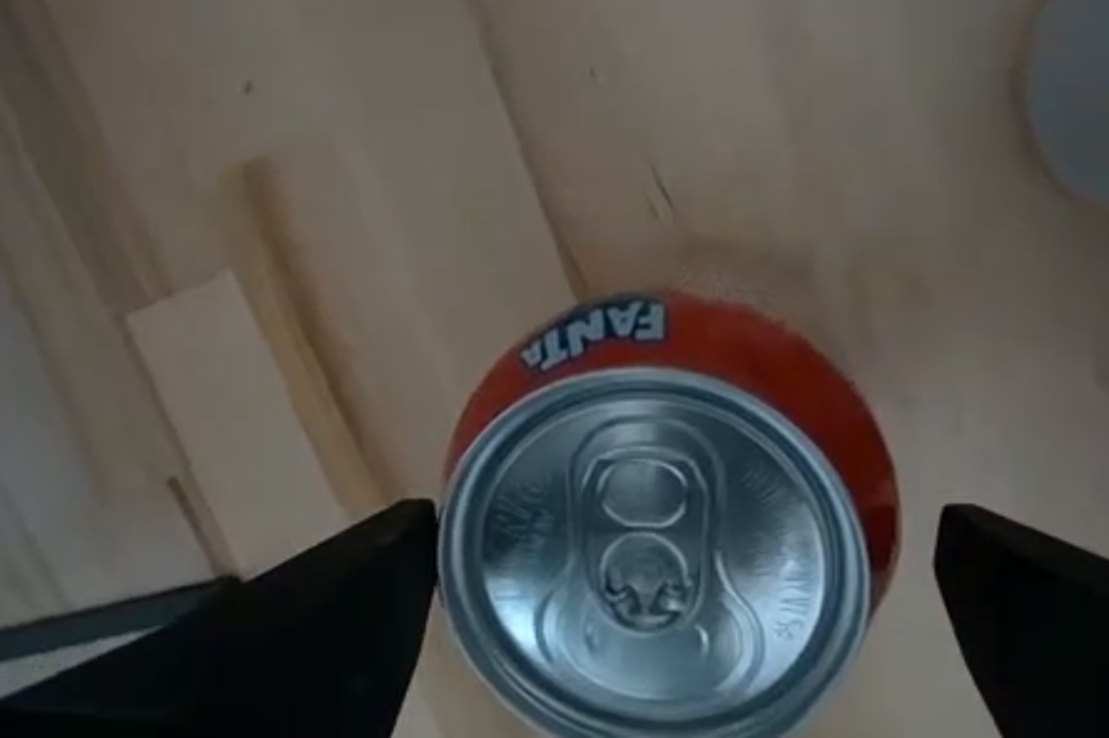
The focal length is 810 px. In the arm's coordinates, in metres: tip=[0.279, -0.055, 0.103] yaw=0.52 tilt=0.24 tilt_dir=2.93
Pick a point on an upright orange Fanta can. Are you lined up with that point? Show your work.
Upright orange Fanta can: at (666, 547)
Going straight down, the gripper lands at: (695, 544)
Error right in the image: about -0.002 m
Error up in the image: about 0.005 m
Image right, in the arm's axes = (cos(yaw), sin(yaw)) = (cos(0.52), sin(0.52)) = (0.868, 0.497)
Image up, in the arm's axes = (-sin(yaw), cos(yaw)) = (-0.497, 0.868)
Move = error right * image right + error up * image up = -0.002 * (0.868, 0.497) + 0.005 * (-0.497, 0.868) = (-0.004, 0.003) m
Goal = tip + move = (0.279, -0.055) + (-0.004, 0.003) = (0.275, -0.052) m
Distance to move = sqrt((-0.004)^2 + 0.003^2) = 0.005 m
Lined up (within 0.02 m)? 0.005 < 0.02, so yes
